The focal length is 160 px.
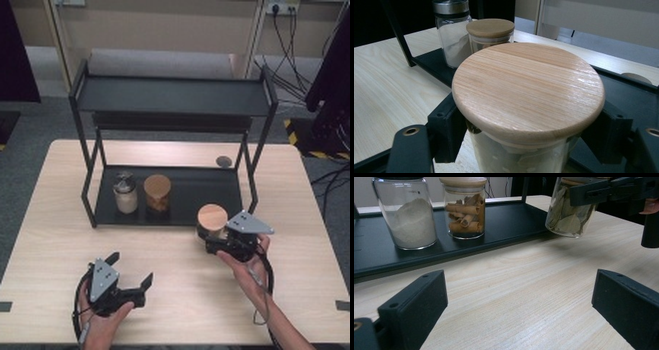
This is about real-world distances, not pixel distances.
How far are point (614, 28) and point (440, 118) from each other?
1.553 m

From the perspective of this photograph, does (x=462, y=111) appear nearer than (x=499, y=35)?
Yes

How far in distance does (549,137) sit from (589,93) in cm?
2.8

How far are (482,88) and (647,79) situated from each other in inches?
13.19

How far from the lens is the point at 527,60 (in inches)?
3.31

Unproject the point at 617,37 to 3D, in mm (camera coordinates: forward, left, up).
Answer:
(1254, -898, 401)

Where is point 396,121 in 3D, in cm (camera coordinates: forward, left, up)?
(19.2, 13.6, -4.3)

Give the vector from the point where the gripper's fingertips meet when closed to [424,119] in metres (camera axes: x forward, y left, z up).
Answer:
(0.084, 0.112, -0.034)

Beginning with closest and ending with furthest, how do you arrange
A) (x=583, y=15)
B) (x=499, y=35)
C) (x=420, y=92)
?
(x=499, y=35)
(x=420, y=92)
(x=583, y=15)

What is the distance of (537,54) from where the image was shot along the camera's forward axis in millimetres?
88

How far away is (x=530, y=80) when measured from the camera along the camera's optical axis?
0.071 m

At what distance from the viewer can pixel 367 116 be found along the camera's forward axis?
0.197 metres

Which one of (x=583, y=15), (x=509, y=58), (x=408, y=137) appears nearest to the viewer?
(x=408, y=137)

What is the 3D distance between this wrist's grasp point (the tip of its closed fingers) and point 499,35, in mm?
100

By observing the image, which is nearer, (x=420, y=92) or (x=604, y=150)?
(x=604, y=150)

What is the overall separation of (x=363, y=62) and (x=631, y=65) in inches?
21.22

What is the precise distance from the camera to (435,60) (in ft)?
0.951

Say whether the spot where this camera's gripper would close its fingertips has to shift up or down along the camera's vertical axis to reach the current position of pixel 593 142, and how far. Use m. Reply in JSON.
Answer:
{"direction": "down", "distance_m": 0.021}

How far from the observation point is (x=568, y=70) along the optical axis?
0.252ft

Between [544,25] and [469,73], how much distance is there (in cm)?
180.6

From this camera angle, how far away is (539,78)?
0.072 m

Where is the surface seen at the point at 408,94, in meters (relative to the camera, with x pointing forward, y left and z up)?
(0.233, 0.147, -0.011)

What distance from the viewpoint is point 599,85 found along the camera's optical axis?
6.9 cm

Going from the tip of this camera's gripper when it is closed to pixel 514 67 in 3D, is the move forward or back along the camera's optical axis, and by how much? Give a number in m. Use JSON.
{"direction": "back", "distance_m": 0.033}

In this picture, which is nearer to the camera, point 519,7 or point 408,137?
point 408,137

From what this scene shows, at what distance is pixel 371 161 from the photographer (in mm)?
56

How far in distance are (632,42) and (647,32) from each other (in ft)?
0.341
